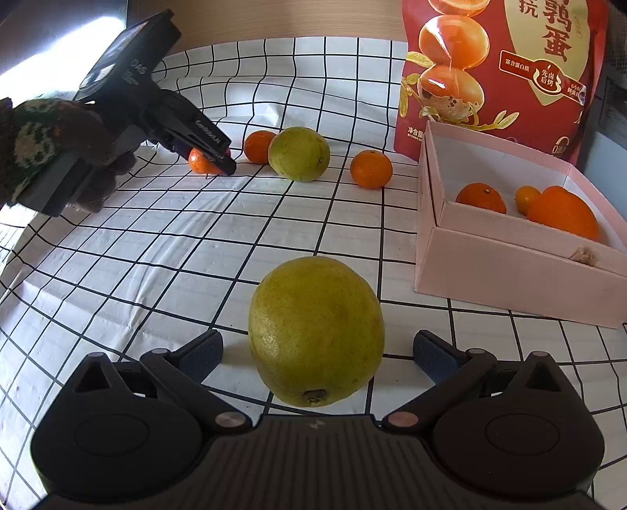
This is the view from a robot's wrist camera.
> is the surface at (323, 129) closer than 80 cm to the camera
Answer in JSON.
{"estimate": true}
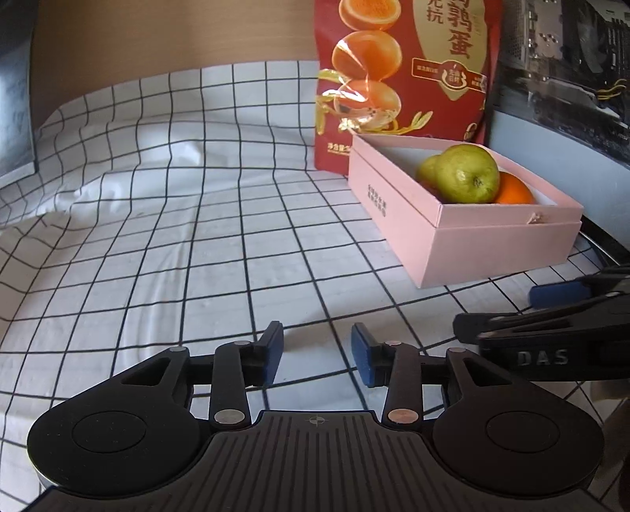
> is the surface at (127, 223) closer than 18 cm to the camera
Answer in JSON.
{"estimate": false}
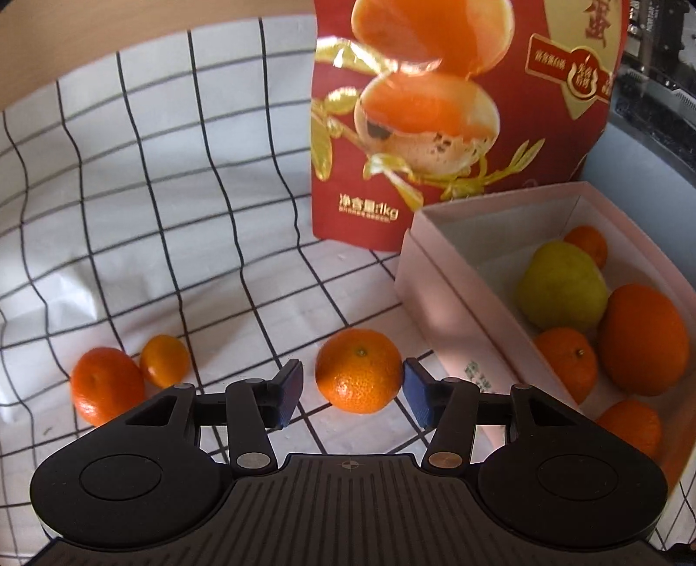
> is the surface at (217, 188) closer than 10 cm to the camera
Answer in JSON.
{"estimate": false}
